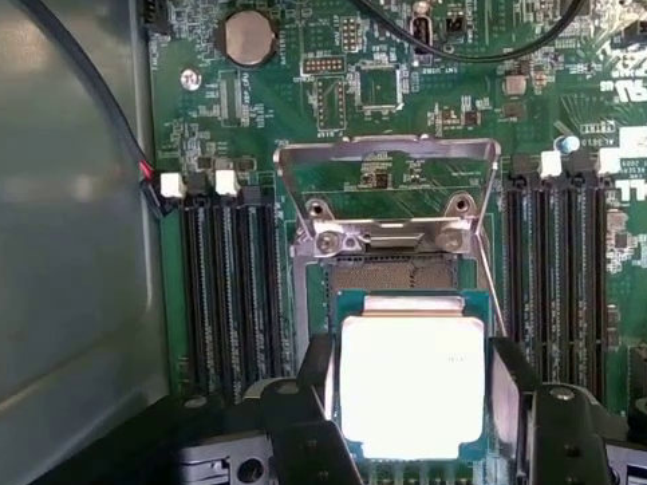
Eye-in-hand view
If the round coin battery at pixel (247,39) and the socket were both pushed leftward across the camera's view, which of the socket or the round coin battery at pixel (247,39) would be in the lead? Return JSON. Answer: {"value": "the round coin battery"}
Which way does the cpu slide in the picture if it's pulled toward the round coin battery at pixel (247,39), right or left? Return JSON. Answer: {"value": "left"}
